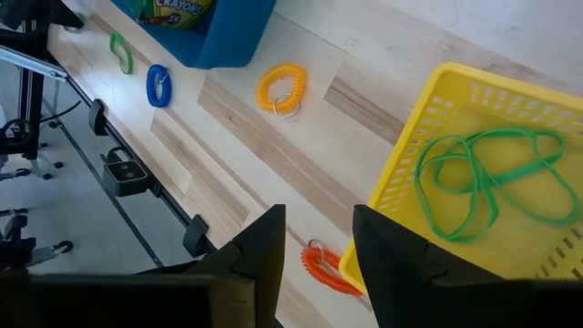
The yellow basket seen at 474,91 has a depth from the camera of 6.8 in.
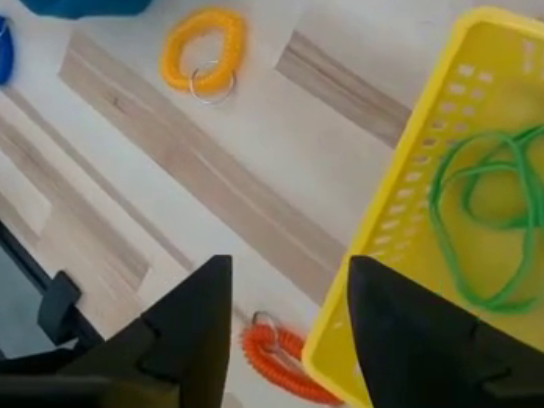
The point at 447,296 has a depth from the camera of 9.4 in.
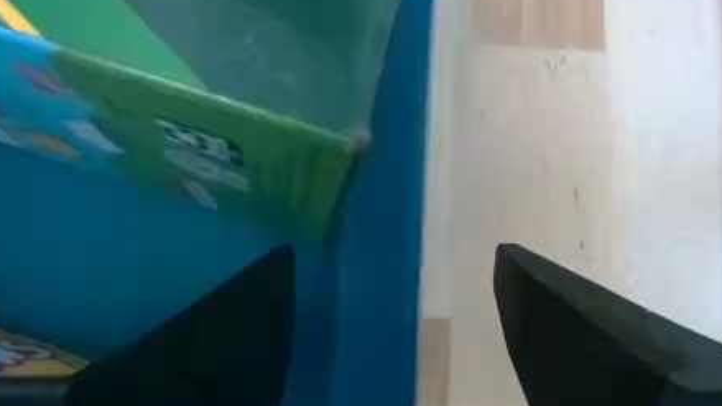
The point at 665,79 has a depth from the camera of 5.8 in.
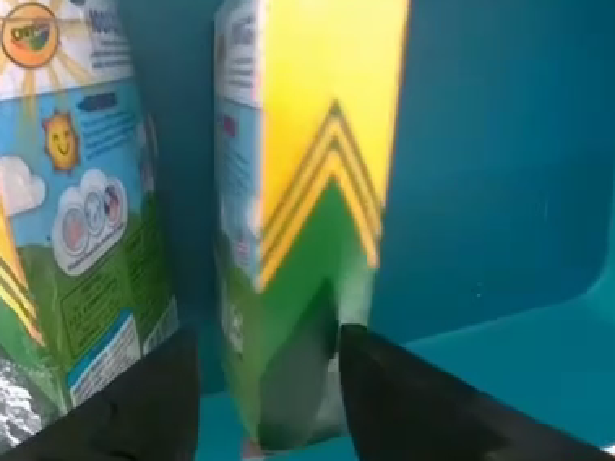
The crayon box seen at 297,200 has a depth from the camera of 3.8 in.
